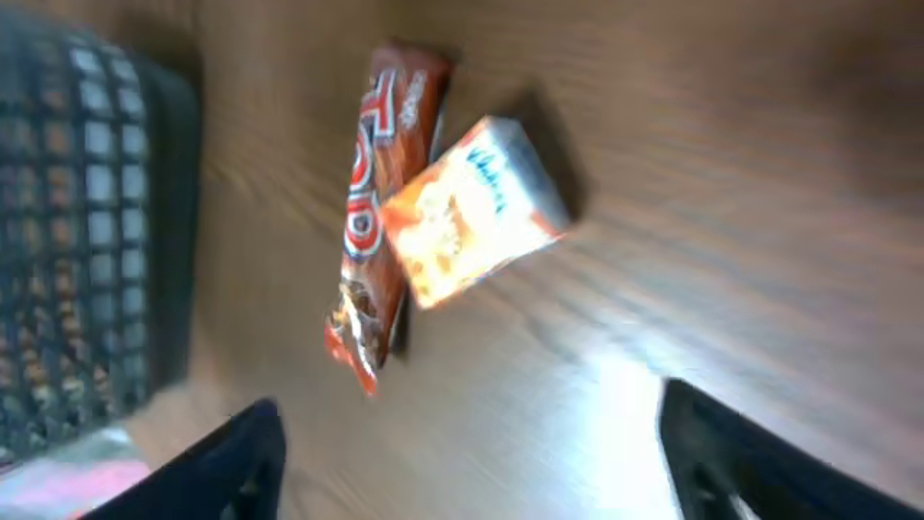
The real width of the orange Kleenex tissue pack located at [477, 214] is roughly 0.049 metres.
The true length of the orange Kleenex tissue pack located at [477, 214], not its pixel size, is 0.077 metres.
